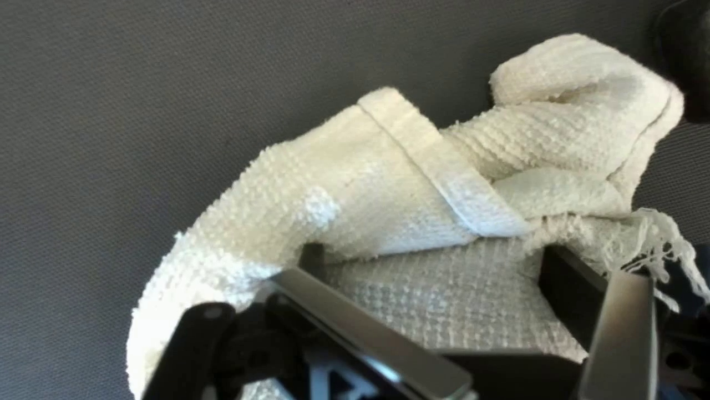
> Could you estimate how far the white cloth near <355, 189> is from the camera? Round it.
0.13 m.
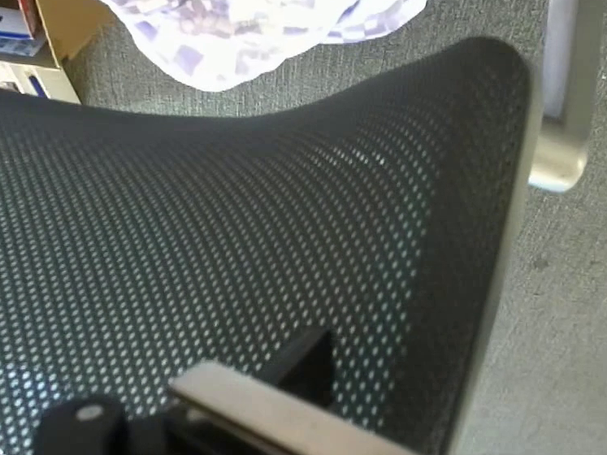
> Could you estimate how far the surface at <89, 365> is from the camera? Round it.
0.17 m.
